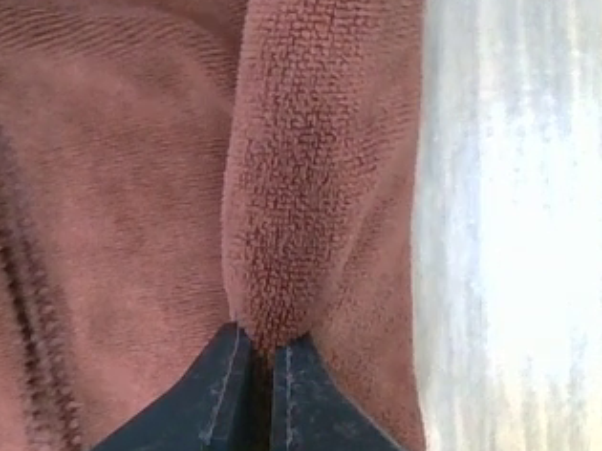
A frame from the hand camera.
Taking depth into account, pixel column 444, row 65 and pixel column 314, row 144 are 0.060 meters apart.
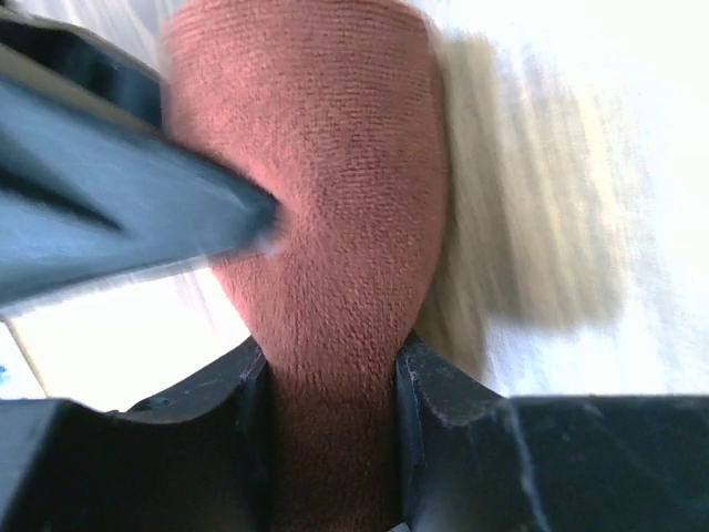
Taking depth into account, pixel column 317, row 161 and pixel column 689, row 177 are 0.097 meters apart.
